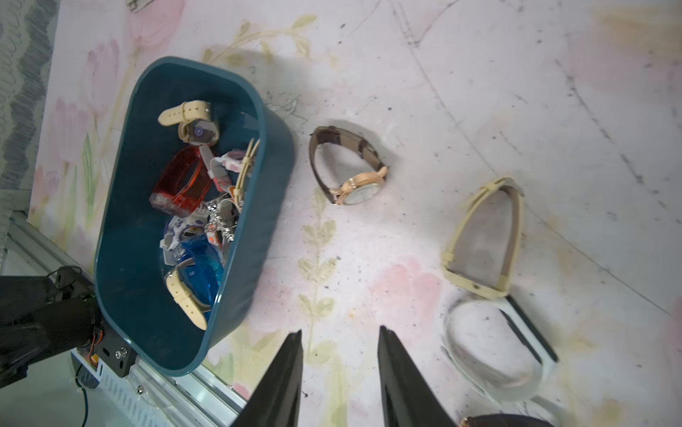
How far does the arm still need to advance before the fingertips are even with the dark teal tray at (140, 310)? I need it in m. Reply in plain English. The forward distance from the fingertips along the gripper's axis to the dark teal tray is 0.117 m.
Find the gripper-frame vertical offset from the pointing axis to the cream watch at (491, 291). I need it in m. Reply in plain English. For the arm to point straight at the cream watch at (491, 291), its up/down shift in the gripper's frame is 0.023 m down.
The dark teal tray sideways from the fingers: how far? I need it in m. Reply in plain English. Taken left-right from the claw, the dark teal tray is located 0.210 m left.
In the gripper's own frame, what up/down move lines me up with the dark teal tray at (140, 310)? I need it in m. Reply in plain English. The gripper's vertical error to the dark teal tray at (140, 310), expressed in its own frame, is 0.115 m down.
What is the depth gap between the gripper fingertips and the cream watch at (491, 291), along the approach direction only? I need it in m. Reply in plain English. In the pointing direction, the distance still to close between the jaws and the cream watch at (491, 291) is 0.052 m.
